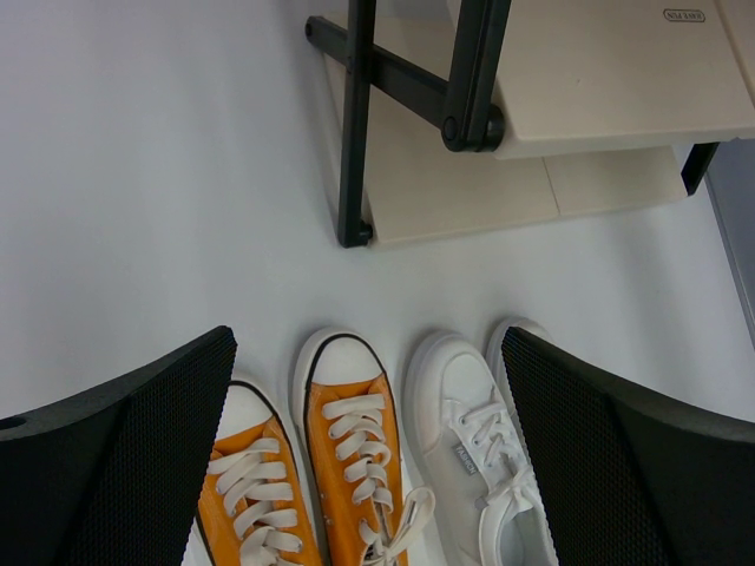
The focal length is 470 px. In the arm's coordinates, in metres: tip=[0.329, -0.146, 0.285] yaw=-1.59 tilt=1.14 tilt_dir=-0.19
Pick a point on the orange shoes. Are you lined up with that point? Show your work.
Orange shoes: at (354, 460)
Where the gripper would land if it went straight down: (259, 376)
Offset right in the image ≈ 0.068 m
Offset up in the image ≈ -0.065 m
Image right, in the arm's axes = (cos(yaw), sin(yaw)) = (cos(-1.59), sin(-1.59)) = (-0.019, -1.000)
Image up, in the arm's axes = (-sin(yaw), cos(yaw)) = (1.000, -0.019)
Move = offset right × image right + offset up × image up = 0.068 × (-0.019, -1.000) + (-0.065) × (1.000, -0.019) = (-0.066, -0.067) m
New position = tip + move = (0.329, -0.146) + (-0.066, -0.067) = (0.263, -0.213) m
Distance to move = √((-0.066)² + (-0.067)²) = 0.094 m
Lined up (within 0.02 m)? 0.094 ≥ 0.02, so no
